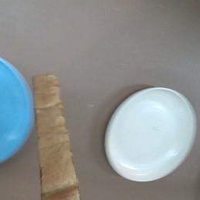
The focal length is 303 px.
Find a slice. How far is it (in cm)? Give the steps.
Pixel: (57, 164)
Endpoints: (40, 166), (73, 164)
Apparent size = sqrt((73 - 40)^2 + (166 - 164)^2) = 33 px
Physical size ≈ 1.6 cm
Distance from the camera = focal length * physical size / apparent size = 303 * 1.6 / 33 = 14.7 cm
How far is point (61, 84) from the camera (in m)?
0.537
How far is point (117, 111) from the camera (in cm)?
57.2
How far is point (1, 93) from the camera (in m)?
0.498
